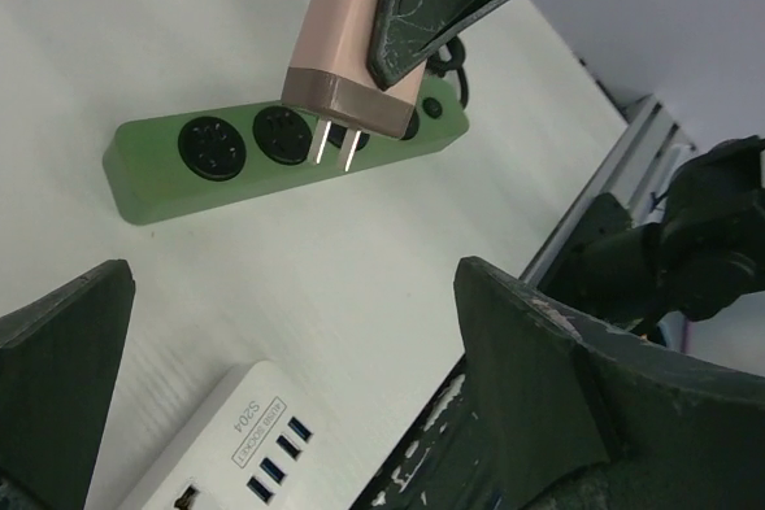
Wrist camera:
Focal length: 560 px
Relative to the plug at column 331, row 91, the gripper is on the left.
In the image, the sideways direction away from the power strip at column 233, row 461 for the gripper is right.
Sliding the plug over to the power strip would move it in the image in this vertical direction: down.
